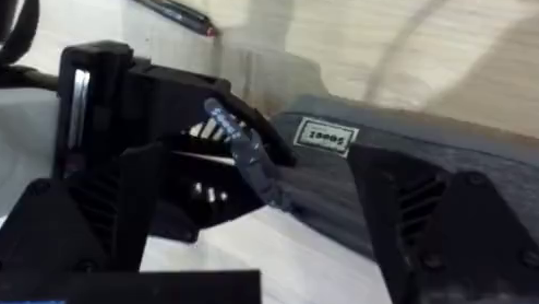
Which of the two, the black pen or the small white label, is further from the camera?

the black pen

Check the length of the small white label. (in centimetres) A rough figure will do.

3 cm

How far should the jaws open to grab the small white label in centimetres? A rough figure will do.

2 cm

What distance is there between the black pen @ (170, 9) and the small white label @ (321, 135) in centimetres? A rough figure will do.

18 cm

